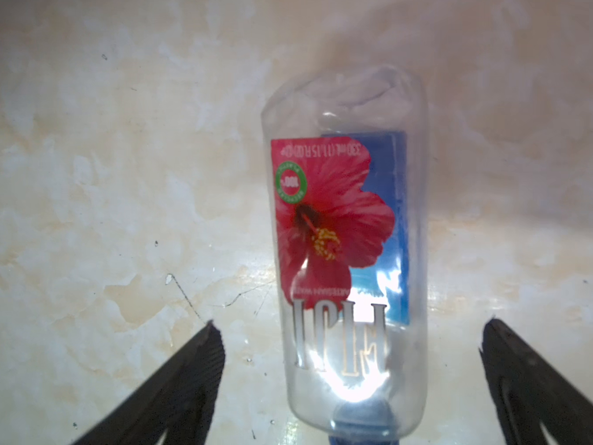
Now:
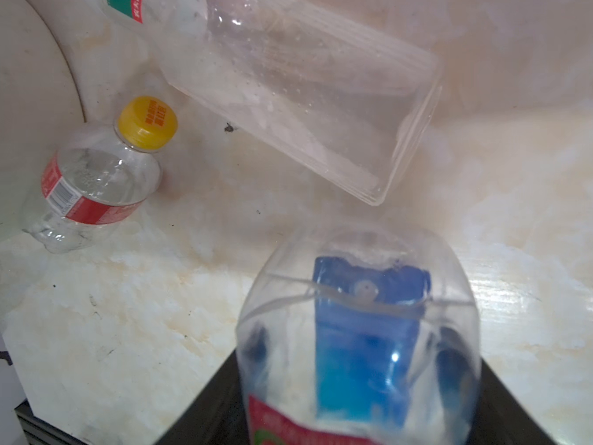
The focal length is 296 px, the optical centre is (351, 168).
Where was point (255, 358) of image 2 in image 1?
on the gripper
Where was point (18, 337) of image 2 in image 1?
out of view
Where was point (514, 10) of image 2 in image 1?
out of view
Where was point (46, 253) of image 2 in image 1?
out of view
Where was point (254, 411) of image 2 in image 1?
on the gripper
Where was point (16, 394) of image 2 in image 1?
out of view
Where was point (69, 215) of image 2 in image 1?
out of view
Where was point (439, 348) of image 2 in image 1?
moved
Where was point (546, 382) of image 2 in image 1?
[439, 264]
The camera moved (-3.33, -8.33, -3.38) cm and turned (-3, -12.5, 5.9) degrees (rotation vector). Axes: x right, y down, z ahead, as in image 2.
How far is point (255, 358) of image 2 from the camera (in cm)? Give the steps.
Match in image 1: it moves with the camera, so can't triangulate
Depth ≈ 7.9 cm
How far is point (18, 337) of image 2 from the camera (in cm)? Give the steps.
Match in image 1: out of view, so can't triangulate
Depth ≈ 44.2 cm
